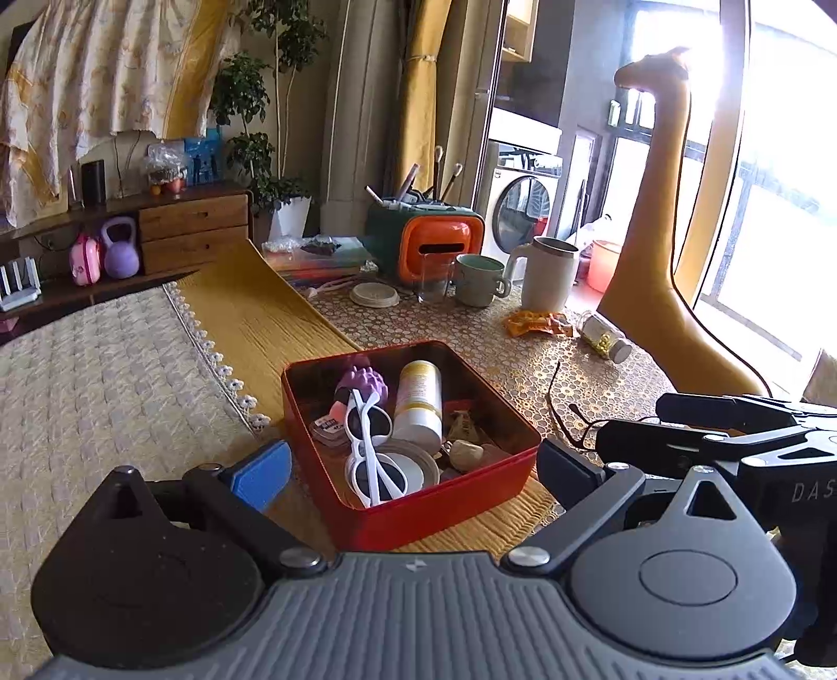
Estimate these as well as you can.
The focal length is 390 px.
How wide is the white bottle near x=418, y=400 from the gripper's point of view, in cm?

about 4.2 centimeters

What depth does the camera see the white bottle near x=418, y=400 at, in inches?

about 13.9 inches

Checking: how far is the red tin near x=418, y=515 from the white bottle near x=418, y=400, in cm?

about 11.7 centimeters

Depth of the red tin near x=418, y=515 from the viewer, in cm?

about 25.9 centimeters

